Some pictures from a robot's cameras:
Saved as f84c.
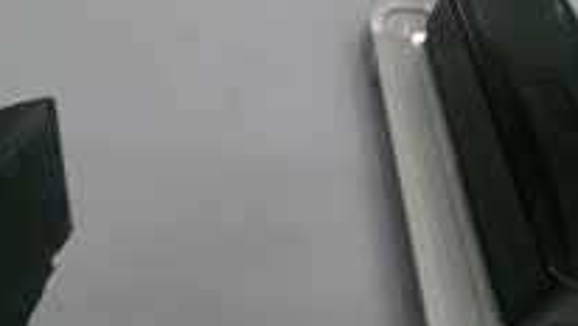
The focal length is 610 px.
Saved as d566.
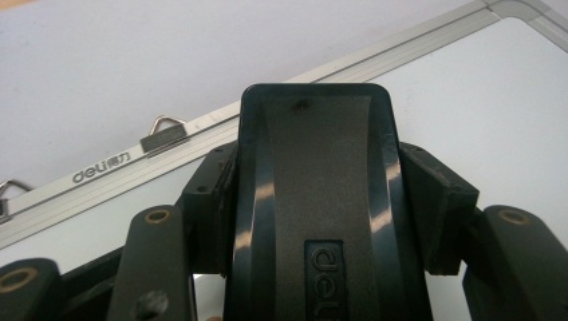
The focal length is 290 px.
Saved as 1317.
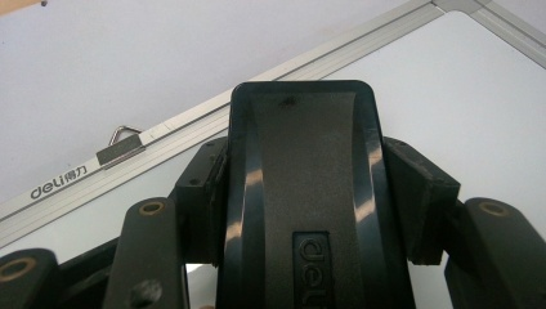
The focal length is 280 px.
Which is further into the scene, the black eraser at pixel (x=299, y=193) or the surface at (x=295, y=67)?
surface at (x=295, y=67)
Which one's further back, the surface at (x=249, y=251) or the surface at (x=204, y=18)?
surface at (x=204, y=18)
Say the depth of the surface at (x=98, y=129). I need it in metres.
0.135
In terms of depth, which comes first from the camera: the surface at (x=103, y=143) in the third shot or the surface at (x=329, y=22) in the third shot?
surface at (x=103, y=143) in the third shot
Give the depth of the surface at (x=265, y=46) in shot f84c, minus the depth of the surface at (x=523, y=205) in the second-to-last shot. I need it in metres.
0.128
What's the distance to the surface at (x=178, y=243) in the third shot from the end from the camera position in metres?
0.175
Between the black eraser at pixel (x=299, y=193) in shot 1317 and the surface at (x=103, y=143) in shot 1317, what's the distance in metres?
0.104
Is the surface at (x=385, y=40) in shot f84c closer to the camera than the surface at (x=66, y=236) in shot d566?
no
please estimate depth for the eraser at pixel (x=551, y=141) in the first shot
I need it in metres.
0.170
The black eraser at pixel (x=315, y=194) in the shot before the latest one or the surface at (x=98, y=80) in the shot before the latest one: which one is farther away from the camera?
surface at (x=98, y=80) in the shot before the latest one
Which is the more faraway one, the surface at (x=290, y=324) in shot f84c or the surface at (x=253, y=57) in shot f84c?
surface at (x=253, y=57) in shot f84c
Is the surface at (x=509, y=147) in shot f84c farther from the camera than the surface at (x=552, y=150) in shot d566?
yes
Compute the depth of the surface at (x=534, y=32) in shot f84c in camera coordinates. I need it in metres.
0.202
